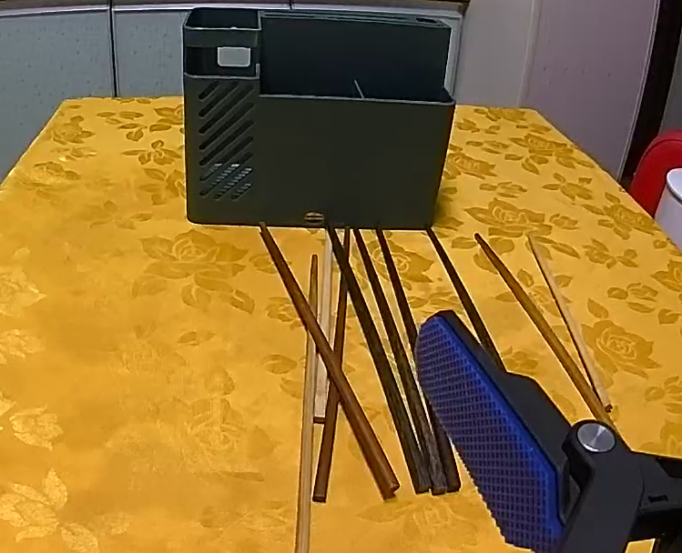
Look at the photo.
Query: Please identify which of the surface at (557, 439) and the surface at (432, 24) is nearest the camera.
Result: the surface at (557, 439)
Query: is the surface at (302, 75) further away than 90 centimeters from cam
Result: no
Query: Looking at this photo, is the surface at (505, 458) farther from the camera than the surface at (242, 447)?
Result: no
Query: Which is the more distant of the surface at (392, 117) and the surface at (366, 506)?
Result: the surface at (392, 117)
